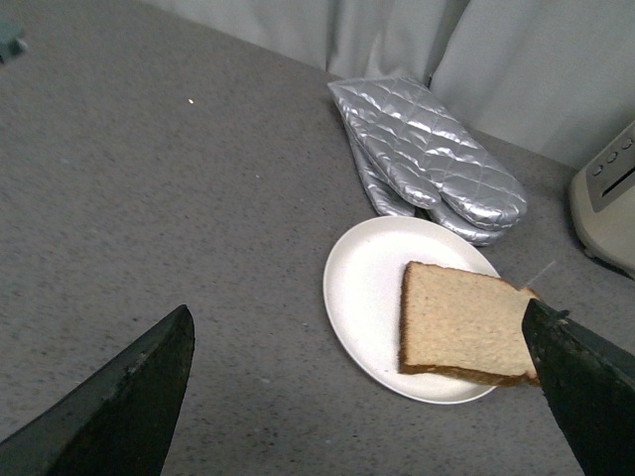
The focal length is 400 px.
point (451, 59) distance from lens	20 inches
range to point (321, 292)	14 inches
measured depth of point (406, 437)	12 inches
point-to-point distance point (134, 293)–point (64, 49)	15 inches
